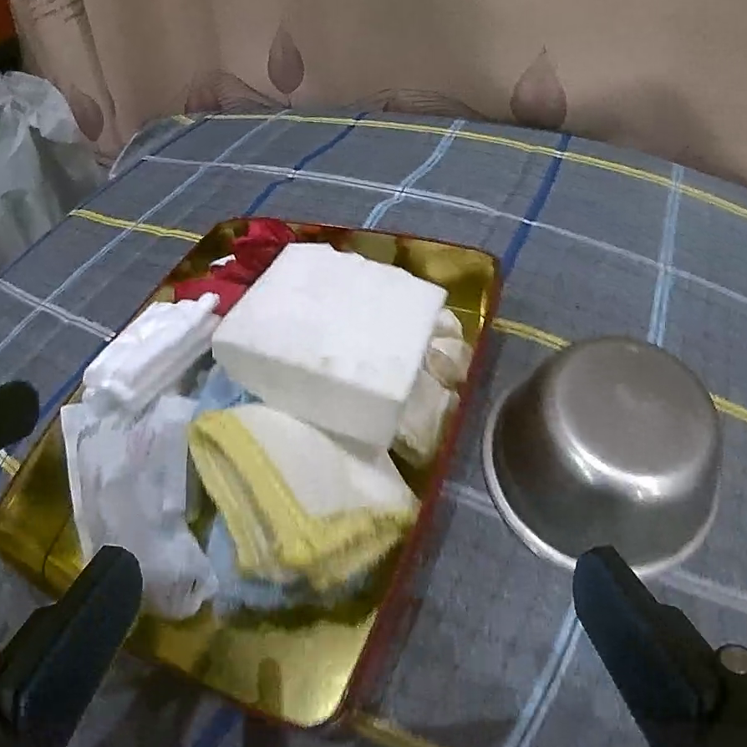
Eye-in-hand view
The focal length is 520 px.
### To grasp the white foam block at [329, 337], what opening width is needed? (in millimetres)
70 millimetres

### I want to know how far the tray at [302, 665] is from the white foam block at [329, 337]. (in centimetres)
13 centimetres

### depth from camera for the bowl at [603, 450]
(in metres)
0.19 metres

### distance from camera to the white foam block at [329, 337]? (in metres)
0.18 metres

